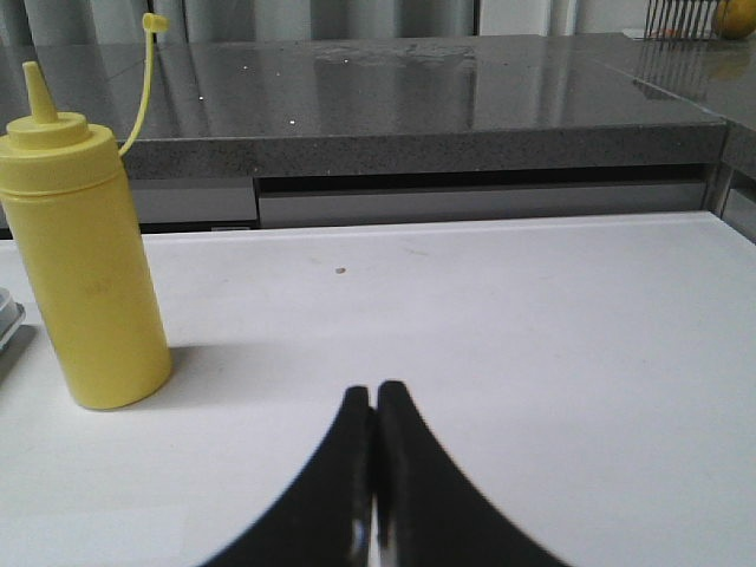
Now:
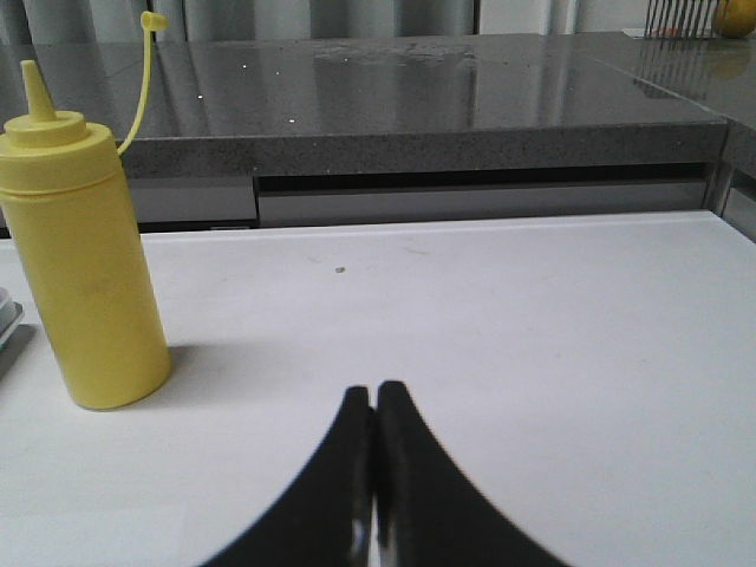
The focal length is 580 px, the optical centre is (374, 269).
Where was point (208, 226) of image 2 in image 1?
[209, 226]
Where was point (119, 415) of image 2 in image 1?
[121, 415]
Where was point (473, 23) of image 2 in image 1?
[473, 24]
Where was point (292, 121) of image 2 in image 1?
[292, 122]
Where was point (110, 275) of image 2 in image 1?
[111, 276]
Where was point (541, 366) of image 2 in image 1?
[541, 367]
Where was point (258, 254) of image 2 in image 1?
[258, 255]
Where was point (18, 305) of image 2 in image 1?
[19, 305]
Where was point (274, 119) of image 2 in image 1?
[275, 120]
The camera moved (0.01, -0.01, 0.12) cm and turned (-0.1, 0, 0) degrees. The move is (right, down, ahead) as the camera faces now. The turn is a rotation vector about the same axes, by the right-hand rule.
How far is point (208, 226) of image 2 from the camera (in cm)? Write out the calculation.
Same point in image 1: (209, 226)
Lens distortion: small
Corrected for the turn = (209, 226) rotated by (0.1, 0, 0) degrees = (209, 225)
Parallax in x = 209 - 208 = 1 px, too small to triangulate
Depth by eye ≈ 59.6 cm
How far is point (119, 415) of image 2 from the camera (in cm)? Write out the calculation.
Same point in image 1: (121, 415)
Lens distortion: small
Corrected for the turn = (121, 415) rotated by (0.1, 0, 0) degrees = (121, 414)
Parallax in x = 121 - 119 = 2 px, too small to triangulate
Depth by eye ≈ 35.9 cm
